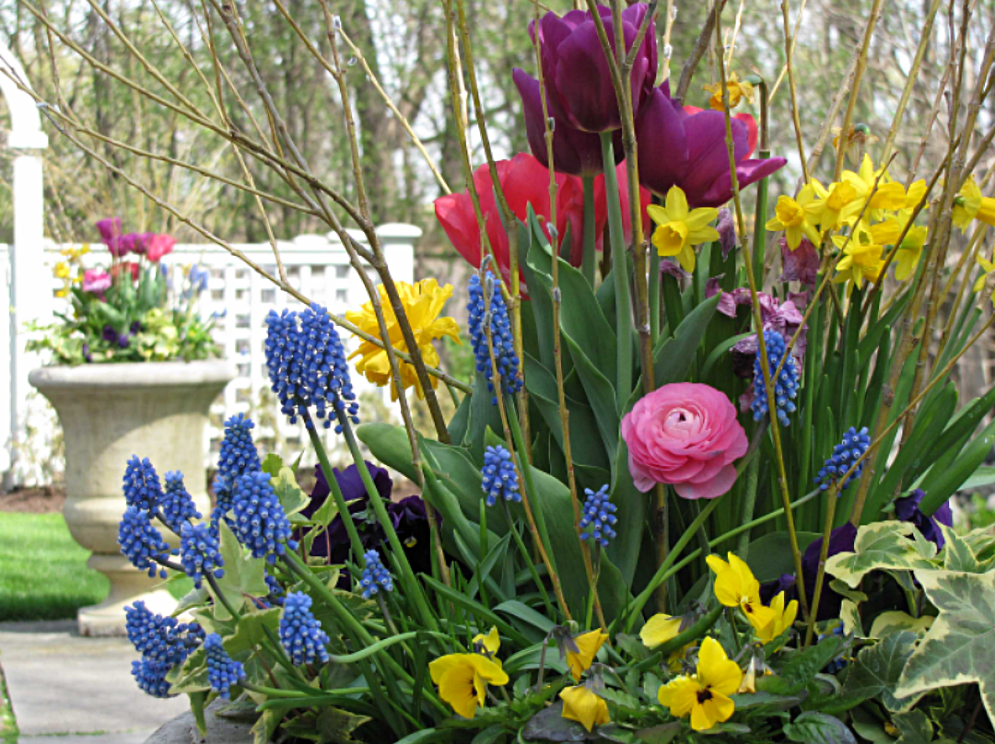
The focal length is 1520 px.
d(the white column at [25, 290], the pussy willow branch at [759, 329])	3.230 m
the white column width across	0.103 m
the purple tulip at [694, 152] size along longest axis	0.102 m
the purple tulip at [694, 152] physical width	0.073 m
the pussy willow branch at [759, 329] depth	1.104 m
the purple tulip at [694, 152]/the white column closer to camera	The purple tulip
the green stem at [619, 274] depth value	1.147 m
